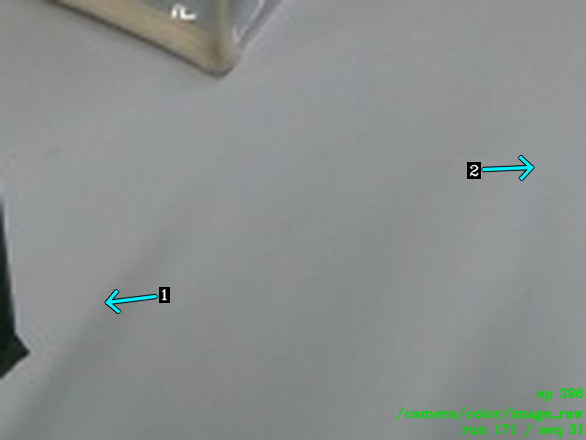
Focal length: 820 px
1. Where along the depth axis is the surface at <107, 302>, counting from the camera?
The scene depth at the surface at <107, 302> is 225 millimetres.
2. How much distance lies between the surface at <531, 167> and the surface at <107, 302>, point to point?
The distance separating the surface at <531, 167> and the surface at <107, 302> is roughly 127 millimetres.
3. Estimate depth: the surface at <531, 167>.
The surface at <531, 167> sits 238 millimetres from the camera.
